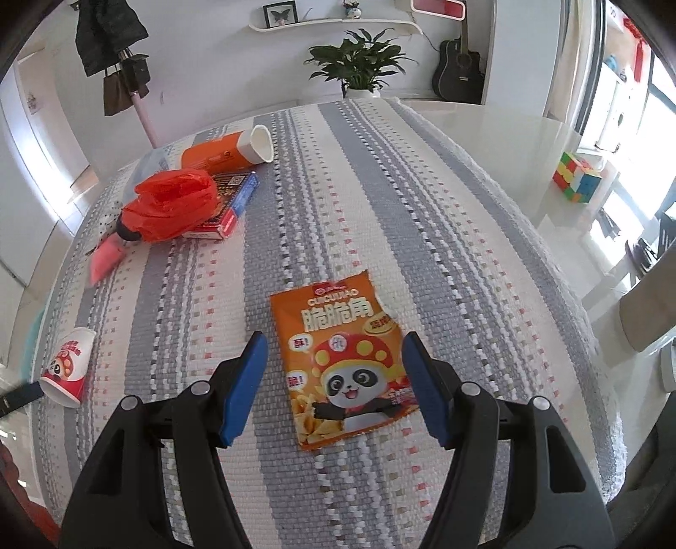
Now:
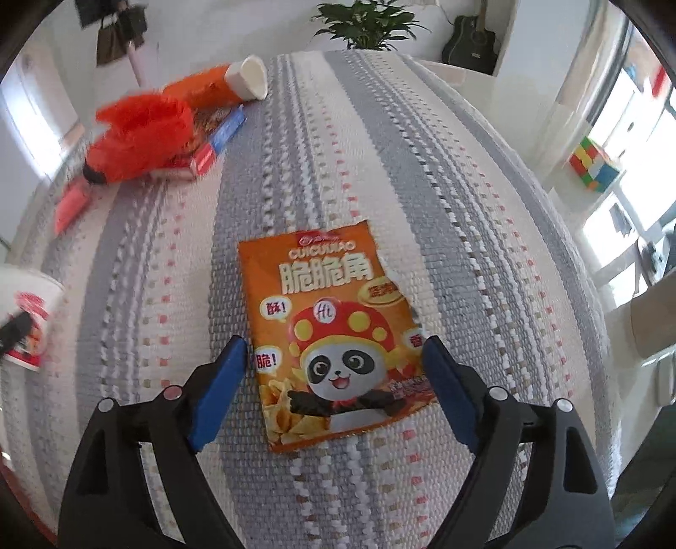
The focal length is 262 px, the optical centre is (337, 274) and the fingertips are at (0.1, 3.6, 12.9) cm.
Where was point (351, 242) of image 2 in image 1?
[355, 289]
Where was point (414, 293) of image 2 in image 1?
[405, 323]
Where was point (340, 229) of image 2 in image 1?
[346, 279]
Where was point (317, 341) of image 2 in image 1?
[333, 365]
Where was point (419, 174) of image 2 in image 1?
[408, 222]
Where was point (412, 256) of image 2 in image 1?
[403, 294]
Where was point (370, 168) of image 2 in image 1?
[366, 222]
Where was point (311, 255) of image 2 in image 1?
[325, 302]
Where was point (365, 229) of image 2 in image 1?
[365, 277]
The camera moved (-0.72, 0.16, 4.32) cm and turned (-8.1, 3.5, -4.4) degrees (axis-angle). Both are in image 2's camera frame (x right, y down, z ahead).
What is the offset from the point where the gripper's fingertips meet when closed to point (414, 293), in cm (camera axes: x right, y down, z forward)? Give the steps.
In image 1: (405, 323)
Lens distortion: small
Without the rotation = (405, 323) rotated by (8.1, -3.5, 4.4) degrees = (385, 289)
Parallax in x = 385 - 414 = -29 px
Pixels from centre = 385 - 337 = 48 px
Depth = (focal length × move right - pixels from centre × move ahead) / parallax = (262 × (-0.72) - 48 × 4.32) / (-29) = (-188.64 - 207.36) / (-29) = -396 / (-29) = 13.7 cm
Right of the camera ≈ 4.2 cm
Down from the camera ≈ 1.0 cm
Offset = (right, down, depth) - fingertips = (4.2, 1.0, 13.7) - (0.1, 3.6, 12.9) = (4.1, -2.6, 0.8) cm
Between the fingers? no
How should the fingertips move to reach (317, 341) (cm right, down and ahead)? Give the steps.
In image 1: (333, 365)
Lens distortion: too large to triangulate
Depth ≈ 11.9 cm
Right of the camera = (x - centre x) × depth / focal length = (317 - 337) × 11.9 / 262 = -0.9 cm
Down from the camera = (y - centre y) × depth / focal length = (341 - 274) × 11.9 / 262 = 3.0 cm
Offset = (right, down, depth) - fingertips = (-0.9, 3.0, 11.9) - (0.1, 3.6, 12.9) = (-1.0, -0.6, -1.0) cm
Between the fingers? yes
